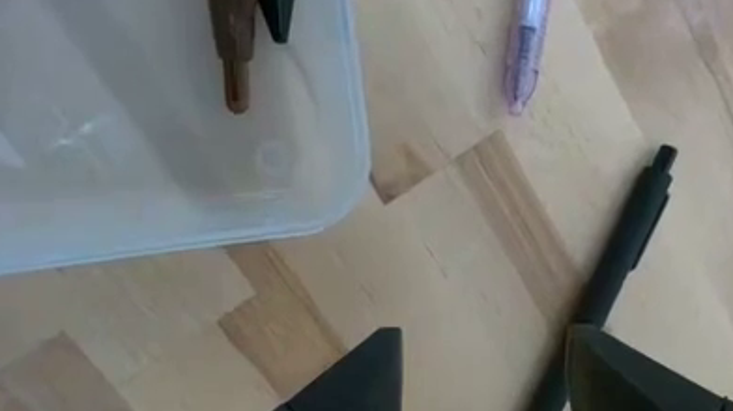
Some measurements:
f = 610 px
end effector approach distance the black pen seen at 608,277 = 9 cm
fingertip-to-black pen seen at 608,277 lateral offset = right: 5 cm
